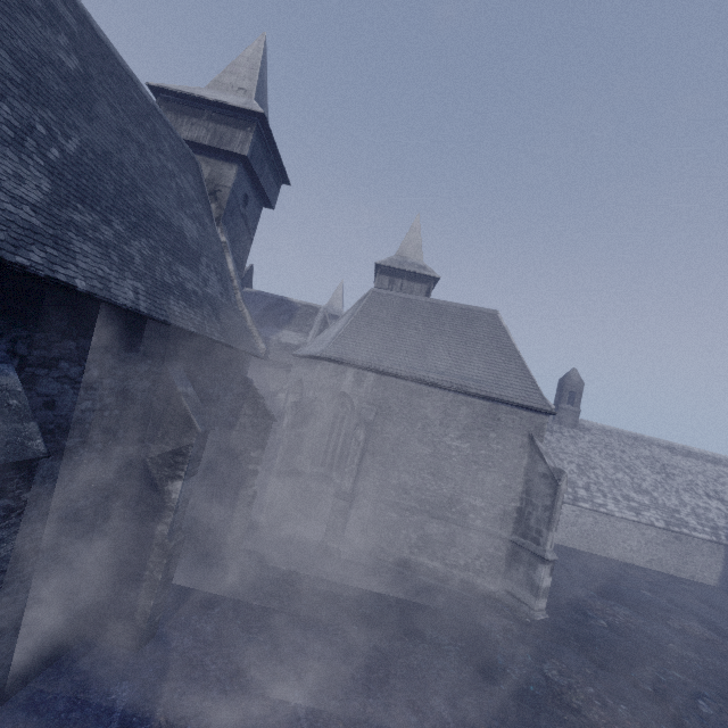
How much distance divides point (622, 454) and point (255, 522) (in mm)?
28865

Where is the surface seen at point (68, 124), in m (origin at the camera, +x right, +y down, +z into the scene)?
(-5.20, -4.22, 6.42)

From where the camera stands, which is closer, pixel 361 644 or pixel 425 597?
pixel 361 644

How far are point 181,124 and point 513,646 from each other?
21026mm

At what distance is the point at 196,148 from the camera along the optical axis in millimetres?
13547

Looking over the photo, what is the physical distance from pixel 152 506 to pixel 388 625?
25.2 ft

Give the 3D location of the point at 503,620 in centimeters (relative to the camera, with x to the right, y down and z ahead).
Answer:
(492, 905, 1284)

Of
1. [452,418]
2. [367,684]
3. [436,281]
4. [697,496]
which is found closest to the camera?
[367,684]

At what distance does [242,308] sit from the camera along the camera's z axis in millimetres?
13008

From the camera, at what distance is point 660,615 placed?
661 inches

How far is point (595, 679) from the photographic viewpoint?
425 inches

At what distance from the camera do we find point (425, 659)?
32.2 ft

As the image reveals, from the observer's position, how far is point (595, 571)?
20797 mm

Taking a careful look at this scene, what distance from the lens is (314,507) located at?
15812 millimetres

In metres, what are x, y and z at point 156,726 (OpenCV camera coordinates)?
(-3.62, 6.31, 6.34)

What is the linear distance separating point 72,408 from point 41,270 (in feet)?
8.34

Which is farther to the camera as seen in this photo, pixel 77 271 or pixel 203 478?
pixel 203 478

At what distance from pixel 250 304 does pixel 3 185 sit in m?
20.7

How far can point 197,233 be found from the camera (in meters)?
11.1

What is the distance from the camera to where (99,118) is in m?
7.48

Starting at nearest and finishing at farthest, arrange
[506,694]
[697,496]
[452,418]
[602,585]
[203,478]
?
1. [506,694]
2. [203,478]
3. [452,418]
4. [602,585]
5. [697,496]

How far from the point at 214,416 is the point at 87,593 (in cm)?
507

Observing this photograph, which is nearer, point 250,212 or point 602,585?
point 250,212
